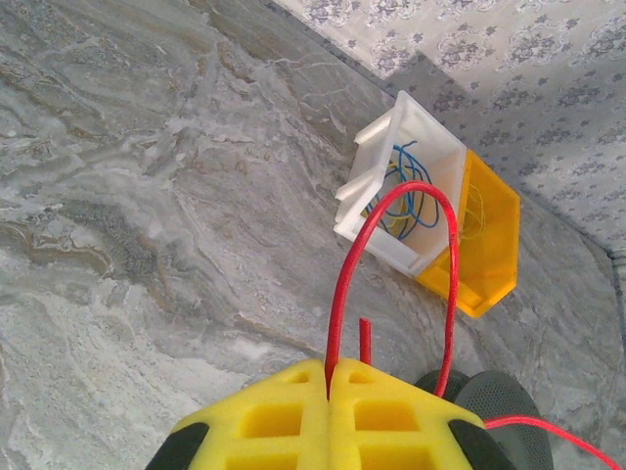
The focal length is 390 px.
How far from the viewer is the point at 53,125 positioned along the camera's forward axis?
1.004 ft

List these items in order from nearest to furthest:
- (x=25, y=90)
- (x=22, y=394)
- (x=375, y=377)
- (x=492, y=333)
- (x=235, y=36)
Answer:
(x=375, y=377)
(x=22, y=394)
(x=25, y=90)
(x=235, y=36)
(x=492, y=333)

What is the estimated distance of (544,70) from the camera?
0.507 m

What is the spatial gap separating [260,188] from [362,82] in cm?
24.4

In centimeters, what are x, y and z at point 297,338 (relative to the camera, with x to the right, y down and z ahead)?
(-2.0, 10.2, 38.1)

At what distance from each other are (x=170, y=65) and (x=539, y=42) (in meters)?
0.437

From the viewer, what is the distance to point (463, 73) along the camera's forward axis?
53.3cm

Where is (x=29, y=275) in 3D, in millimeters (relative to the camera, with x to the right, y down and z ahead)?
(-208, 29, 274)

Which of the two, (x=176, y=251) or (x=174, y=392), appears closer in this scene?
(x=174, y=392)

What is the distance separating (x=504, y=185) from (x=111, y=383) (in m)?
0.507

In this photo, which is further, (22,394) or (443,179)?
(443,179)

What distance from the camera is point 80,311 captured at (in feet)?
0.937

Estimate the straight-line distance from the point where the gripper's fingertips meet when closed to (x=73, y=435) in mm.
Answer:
265

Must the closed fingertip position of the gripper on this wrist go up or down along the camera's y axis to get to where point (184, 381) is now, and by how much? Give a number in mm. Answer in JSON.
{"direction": "down", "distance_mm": 85}

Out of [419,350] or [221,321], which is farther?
[419,350]

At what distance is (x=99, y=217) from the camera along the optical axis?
1.013ft

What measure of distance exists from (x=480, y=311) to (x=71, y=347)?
1.463ft

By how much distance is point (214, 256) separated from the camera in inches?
13.97

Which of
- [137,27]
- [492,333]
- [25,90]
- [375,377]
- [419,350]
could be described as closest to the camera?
[375,377]

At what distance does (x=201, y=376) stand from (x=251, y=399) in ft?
0.915

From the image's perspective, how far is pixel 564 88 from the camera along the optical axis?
0.526m

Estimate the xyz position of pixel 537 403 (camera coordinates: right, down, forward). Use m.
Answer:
(0.333, 0.255, 0.575)

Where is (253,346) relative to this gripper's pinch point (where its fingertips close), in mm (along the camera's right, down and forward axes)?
(-60, 67, 261)

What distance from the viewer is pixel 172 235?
0.338 meters

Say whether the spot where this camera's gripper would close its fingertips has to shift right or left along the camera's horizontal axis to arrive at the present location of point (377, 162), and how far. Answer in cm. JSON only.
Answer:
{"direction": "right", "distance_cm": 6.2}

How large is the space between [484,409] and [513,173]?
0.465m

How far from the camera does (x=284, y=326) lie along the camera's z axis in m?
0.376
